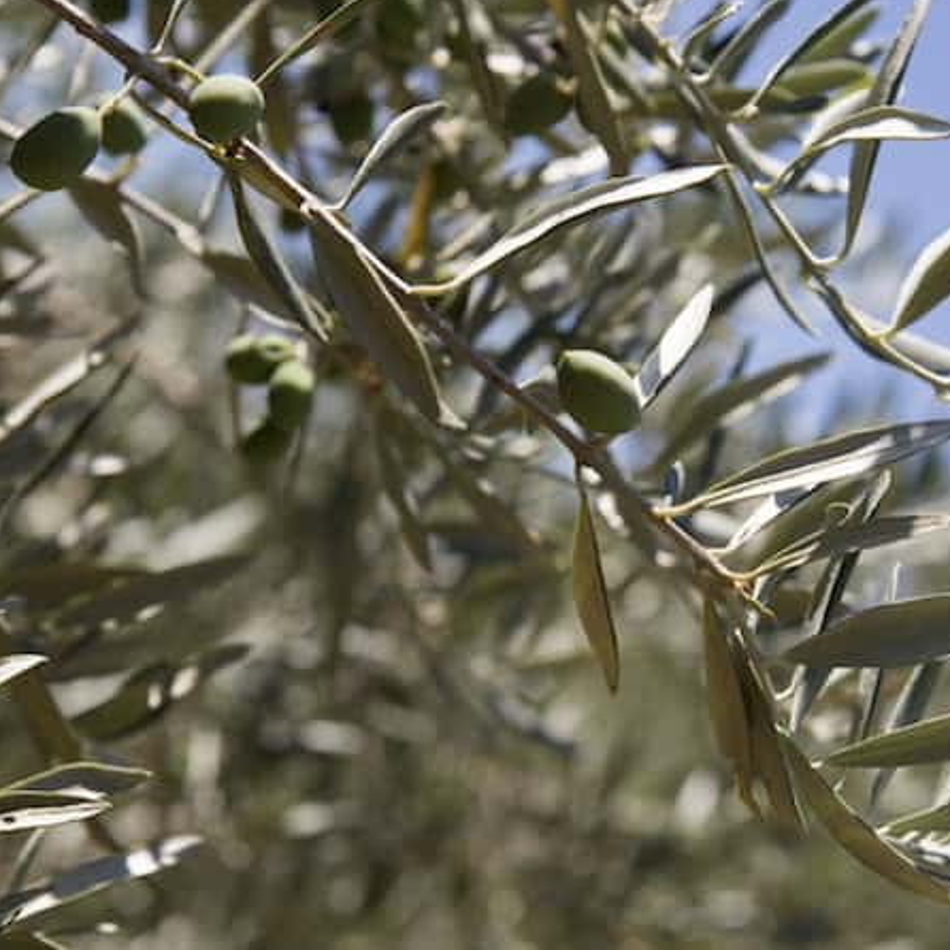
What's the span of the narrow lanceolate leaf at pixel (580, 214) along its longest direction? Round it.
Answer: ~6 cm
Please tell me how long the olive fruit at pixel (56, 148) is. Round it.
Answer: ~2 cm
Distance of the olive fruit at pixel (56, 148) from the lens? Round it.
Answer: ~45 cm
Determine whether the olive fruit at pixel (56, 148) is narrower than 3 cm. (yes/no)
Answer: yes
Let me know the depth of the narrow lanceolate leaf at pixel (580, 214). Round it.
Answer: ~44 cm
